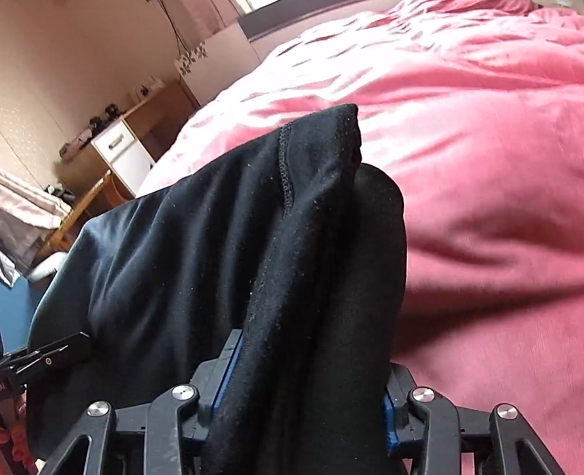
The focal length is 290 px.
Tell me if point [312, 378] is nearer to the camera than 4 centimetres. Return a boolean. false
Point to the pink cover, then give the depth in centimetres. [543, 193], 13.6 centimetres
